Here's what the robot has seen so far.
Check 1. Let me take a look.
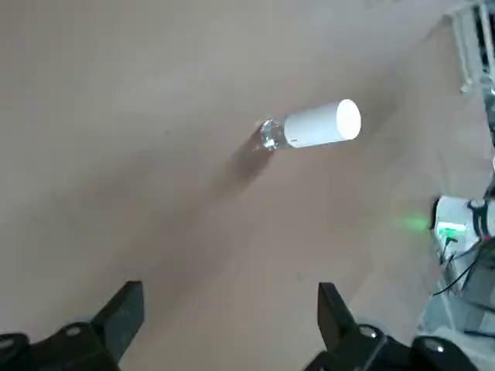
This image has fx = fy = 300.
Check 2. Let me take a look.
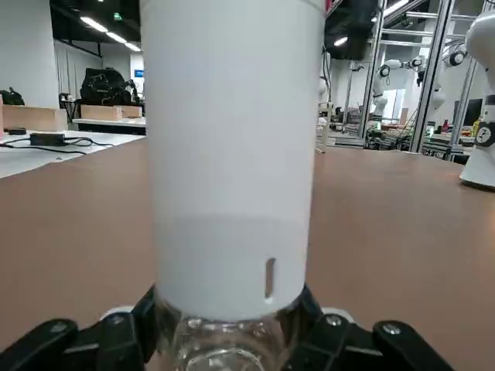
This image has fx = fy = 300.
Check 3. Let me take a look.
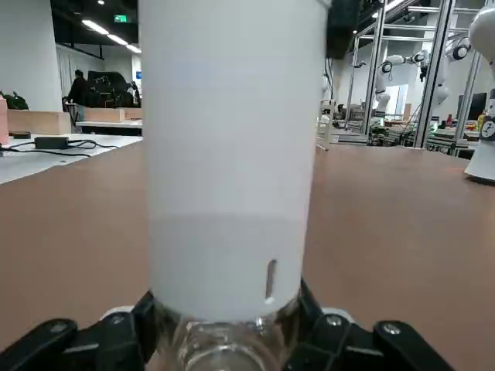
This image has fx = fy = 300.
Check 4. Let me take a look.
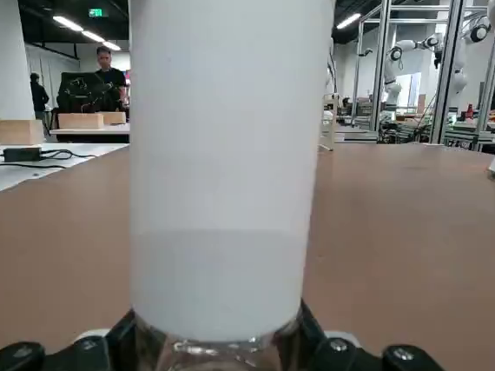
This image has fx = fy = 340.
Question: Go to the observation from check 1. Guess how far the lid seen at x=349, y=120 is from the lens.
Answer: 0.442 m or so.

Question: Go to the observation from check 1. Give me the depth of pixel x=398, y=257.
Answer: Roughly 0.877 m from the viewpoint.

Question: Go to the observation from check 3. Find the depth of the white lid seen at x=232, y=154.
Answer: The white lid seen at x=232, y=154 sits about 0.090 m away.

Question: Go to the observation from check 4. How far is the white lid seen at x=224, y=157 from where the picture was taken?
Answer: Close to 0.083 m.

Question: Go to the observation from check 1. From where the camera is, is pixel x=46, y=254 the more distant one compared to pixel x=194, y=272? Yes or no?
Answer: No

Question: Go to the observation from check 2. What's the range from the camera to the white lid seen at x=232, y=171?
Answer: Roughly 0.084 m.

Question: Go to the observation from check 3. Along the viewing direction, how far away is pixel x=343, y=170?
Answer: About 0.752 m.

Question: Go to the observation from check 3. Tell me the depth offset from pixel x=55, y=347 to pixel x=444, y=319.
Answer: It's 0.123 m farther away.

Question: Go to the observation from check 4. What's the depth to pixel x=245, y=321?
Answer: Close to 0.094 m.

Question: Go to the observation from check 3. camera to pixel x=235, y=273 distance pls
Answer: 0.099 m or so.

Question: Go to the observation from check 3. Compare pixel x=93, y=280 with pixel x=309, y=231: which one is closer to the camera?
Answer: That's pixel x=93, y=280.

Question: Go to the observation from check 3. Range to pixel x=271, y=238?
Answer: Estimated at 0.100 m.

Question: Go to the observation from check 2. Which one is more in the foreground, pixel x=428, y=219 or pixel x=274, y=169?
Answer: Pixel x=274, y=169 sits closer.

